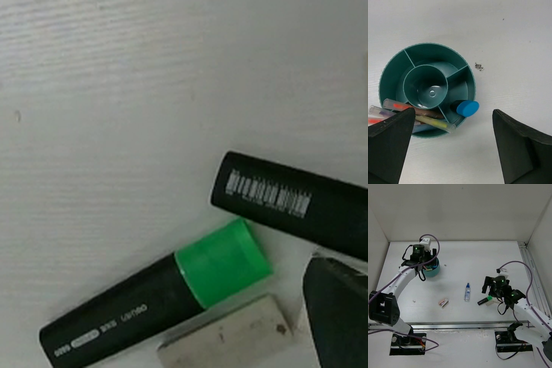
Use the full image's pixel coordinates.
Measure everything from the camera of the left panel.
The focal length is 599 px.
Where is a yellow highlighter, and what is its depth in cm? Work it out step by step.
Pixel: (352, 217)
Opposite edges: (344, 253), (364, 188)
Size in pixels = √((364 - 344)² + (253 - 188)²) = 68 px
Actual size ≈ 2.6 cm
Depth = focal length × actual size / size in pixels = 599 × 2.6 / 68 = 22.9 cm
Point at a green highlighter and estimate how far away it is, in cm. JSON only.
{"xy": [153, 297], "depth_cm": 24.4}
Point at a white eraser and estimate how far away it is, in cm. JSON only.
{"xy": [226, 341], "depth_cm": 24.1}
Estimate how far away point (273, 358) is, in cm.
24.7
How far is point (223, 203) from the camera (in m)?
0.24
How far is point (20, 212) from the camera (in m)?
0.27
